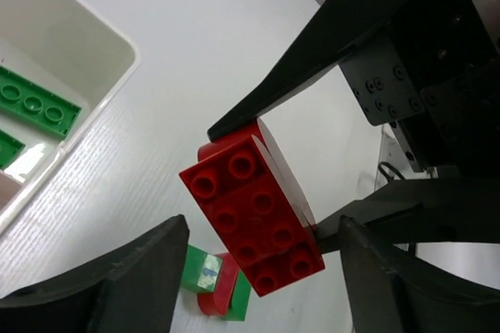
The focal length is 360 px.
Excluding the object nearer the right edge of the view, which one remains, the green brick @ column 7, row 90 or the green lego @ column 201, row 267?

The green brick.

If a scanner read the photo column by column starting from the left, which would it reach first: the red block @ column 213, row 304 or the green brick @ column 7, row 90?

The green brick.

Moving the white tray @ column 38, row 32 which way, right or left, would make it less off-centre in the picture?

Right.

